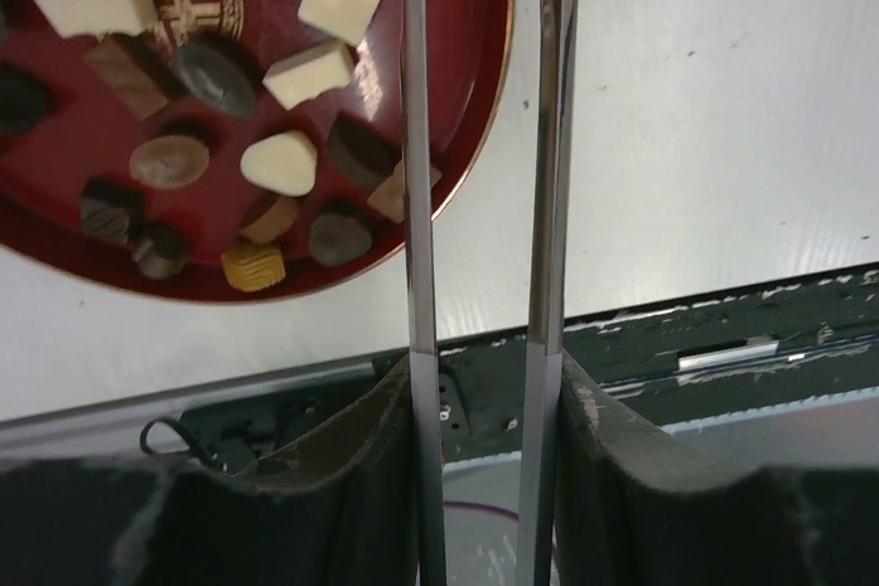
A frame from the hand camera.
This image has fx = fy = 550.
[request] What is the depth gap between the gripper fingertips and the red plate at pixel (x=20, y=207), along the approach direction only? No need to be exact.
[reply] approx. 13 centimetres
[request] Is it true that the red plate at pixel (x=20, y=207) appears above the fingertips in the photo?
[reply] yes
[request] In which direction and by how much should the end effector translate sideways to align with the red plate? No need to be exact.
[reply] left: 24 centimetres
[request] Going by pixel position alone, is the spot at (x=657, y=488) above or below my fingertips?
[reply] below
